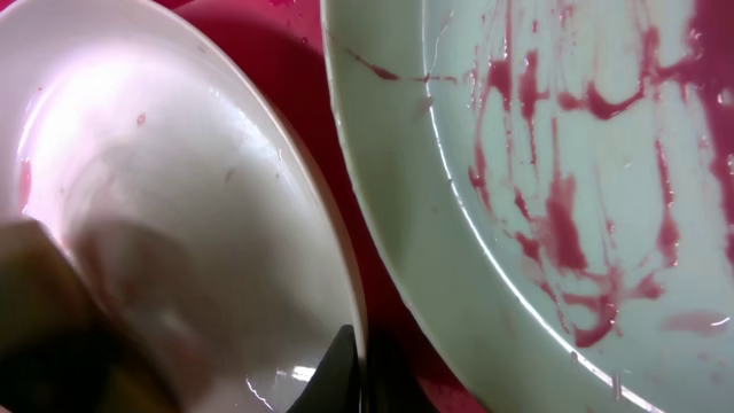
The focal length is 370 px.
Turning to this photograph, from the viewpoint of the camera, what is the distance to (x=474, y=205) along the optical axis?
0.07 m

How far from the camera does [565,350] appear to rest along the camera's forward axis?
0.240ft

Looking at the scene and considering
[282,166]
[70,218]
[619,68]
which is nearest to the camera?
[619,68]

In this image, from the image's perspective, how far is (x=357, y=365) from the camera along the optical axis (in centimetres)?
7.8

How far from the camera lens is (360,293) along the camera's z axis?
0.10 metres

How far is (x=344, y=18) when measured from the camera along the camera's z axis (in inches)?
2.39

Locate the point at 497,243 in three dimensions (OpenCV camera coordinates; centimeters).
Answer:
(2.7, 0.8, 7.4)

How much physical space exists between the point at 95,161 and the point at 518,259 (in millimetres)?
138

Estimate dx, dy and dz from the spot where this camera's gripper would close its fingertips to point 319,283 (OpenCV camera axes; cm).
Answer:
(-1.1, -1.4, 0.1)

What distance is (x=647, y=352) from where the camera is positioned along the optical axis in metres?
0.07

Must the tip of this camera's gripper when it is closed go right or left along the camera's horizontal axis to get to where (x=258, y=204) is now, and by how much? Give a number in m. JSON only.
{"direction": "left", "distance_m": 0.028}

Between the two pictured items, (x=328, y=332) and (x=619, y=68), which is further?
(x=328, y=332)

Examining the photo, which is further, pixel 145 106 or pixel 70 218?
pixel 70 218

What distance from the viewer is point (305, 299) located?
99mm

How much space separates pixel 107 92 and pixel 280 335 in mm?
96

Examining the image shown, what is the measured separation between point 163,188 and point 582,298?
11.5 centimetres

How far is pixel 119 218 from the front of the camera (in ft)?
0.41

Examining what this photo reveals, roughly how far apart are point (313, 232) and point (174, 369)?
0.254ft

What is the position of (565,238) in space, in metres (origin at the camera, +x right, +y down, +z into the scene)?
(0.038, 0.006, 0.069)

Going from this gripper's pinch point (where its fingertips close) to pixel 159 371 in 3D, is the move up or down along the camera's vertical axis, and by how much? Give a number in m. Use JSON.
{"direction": "down", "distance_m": 0.023}

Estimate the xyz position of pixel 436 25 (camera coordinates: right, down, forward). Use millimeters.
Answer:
(13, -32, 65)

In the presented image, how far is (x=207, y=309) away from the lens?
115mm

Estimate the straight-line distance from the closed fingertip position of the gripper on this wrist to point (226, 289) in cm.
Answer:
4.5

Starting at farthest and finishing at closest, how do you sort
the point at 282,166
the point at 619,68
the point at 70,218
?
the point at 70,218 > the point at 282,166 > the point at 619,68

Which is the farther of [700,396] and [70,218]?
[70,218]

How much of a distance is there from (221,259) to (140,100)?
5.6cm

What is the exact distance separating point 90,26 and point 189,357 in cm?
11.0
